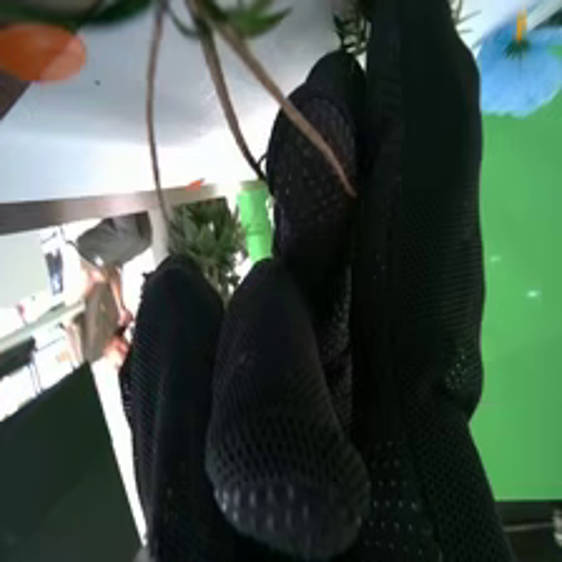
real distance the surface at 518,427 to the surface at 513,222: 52.3 centimeters
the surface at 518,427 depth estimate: 124.9 centimeters
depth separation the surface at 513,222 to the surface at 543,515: 100.6 centimeters
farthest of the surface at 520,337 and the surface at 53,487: the surface at 520,337
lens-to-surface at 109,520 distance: 75.1 centimeters
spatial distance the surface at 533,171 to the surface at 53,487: 166.7 centimeters
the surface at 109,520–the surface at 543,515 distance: 290.4 centimeters
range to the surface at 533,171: 111.1 centimeters
